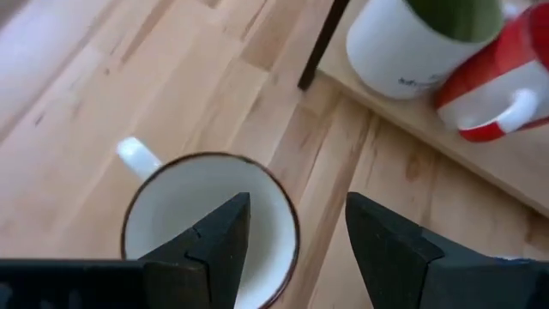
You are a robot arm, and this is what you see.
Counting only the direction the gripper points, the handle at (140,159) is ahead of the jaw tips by 58 mm.
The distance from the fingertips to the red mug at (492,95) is 202 mm.
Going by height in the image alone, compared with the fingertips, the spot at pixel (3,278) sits lower.
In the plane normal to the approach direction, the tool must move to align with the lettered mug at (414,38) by 93 mm to the right and 68 mm up.
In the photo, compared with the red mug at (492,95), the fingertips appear lower.
